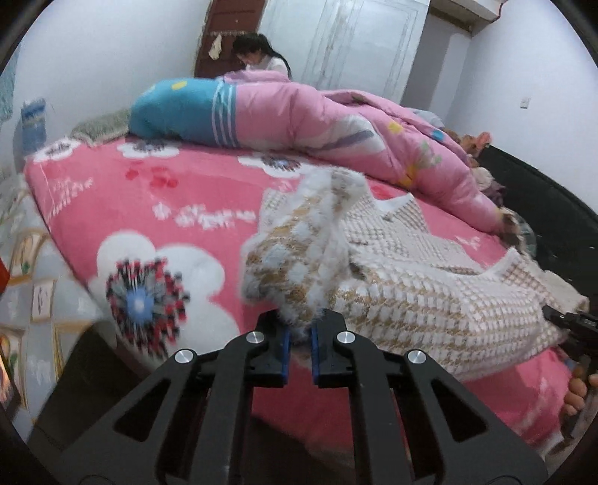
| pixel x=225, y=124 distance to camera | 61.2cm |
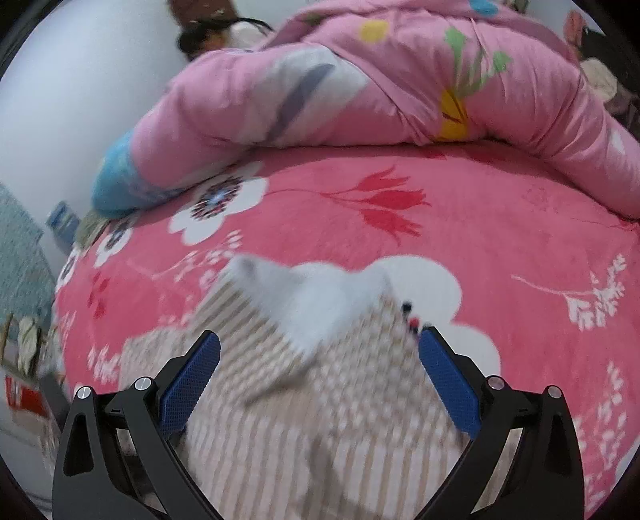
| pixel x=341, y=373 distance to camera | 18.1cm |
